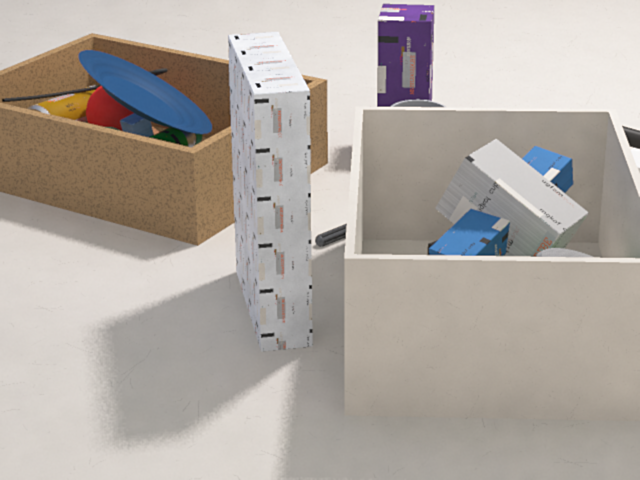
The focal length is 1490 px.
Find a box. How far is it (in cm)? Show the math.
Location: (513, 200)
Opposite edges: (459, 168), (558, 247)
Apparent size = √((558 − 459)² + (247 − 168)²) = 127 px
Actual size ≈ 13.0 cm
Distance = focal length × actual size / apparent size = 1490 × 13.0 / 127 = 152.5 cm
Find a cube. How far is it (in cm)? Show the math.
Location: (137, 125)
Opposite edges: (120, 120), (151, 128)
Apparent size = √((151 − 120)² + (128 − 120)²) = 32 px
Actual size ≈ 4.0 cm
Distance = focal length × actual size / apparent size = 1490 × 4.0 / 32 = 186.2 cm
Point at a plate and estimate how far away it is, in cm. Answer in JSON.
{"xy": [144, 93], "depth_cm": 195.6}
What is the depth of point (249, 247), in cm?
157.7
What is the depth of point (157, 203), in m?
1.80
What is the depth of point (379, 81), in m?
1.97
